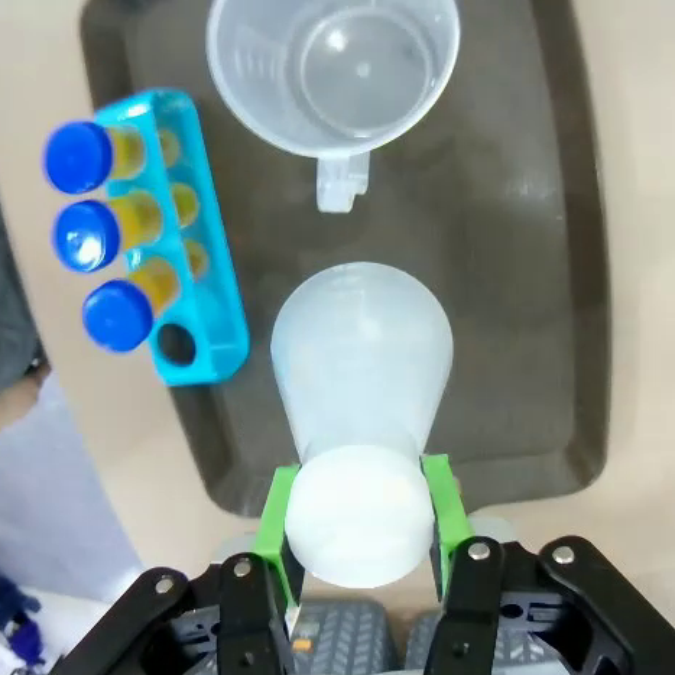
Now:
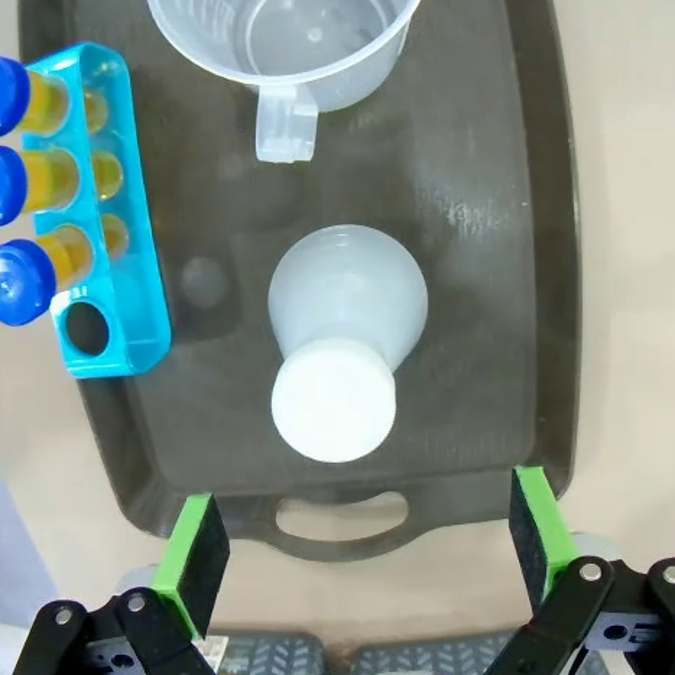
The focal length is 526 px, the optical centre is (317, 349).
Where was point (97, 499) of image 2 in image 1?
[183, 483]
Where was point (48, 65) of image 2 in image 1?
[121, 112]
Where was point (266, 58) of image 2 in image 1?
[320, 91]
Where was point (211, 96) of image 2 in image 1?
hidden
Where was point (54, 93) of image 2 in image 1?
[131, 141]
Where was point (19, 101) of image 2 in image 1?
[105, 161]
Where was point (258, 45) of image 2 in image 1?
[311, 78]
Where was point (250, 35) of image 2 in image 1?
[304, 69]
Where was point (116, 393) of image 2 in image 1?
[202, 394]
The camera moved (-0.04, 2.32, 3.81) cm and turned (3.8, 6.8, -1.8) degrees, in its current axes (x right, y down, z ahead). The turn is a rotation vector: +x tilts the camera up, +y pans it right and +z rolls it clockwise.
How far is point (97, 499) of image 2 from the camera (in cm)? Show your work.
In image 1: (183, 483)
Lens distortion: too large to triangulate
Estimated depth ≈ 35.9 cm
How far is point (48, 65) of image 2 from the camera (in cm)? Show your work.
In image 1: (121, 112)
Lens distortion: too large to triangulate
Estimated depth ≈ 20.8 cm
